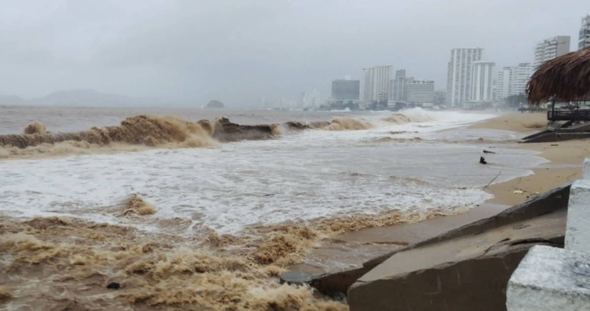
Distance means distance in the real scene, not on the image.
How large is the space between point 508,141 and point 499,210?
1653cm

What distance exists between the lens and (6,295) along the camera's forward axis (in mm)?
3645

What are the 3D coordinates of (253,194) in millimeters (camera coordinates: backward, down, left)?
(-7789, 712, 739)

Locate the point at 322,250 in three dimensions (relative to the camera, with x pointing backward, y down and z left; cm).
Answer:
(-496, 109, -31)

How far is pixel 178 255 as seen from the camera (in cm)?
461

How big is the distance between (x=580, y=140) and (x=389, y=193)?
42.3 ft

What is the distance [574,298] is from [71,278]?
414cm

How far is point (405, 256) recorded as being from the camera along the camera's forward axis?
3.07m

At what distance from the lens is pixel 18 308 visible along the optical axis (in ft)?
11.4

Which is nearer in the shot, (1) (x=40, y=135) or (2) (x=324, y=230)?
(2) (x=324, y=230)

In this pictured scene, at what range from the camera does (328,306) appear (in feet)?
11.2

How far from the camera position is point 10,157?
43.4 ft

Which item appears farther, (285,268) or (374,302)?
(285,268)

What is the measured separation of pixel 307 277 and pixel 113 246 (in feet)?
8.02

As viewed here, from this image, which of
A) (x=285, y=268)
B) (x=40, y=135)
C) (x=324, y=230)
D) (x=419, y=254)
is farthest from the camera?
(x=40, y=135)

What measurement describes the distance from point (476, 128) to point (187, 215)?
1202 inches

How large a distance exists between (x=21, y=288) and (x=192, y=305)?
1.59 meters

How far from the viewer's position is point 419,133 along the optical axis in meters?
29.3

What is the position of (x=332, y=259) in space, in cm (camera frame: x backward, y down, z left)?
(-468, 113, -40)

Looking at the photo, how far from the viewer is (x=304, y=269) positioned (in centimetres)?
441

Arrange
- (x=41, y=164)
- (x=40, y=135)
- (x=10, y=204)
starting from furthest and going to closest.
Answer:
(x=40, y=135) > (x=41, y=164) > (x=10, y=204)

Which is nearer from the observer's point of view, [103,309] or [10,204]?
[103,309]

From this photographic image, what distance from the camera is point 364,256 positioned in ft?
15.7
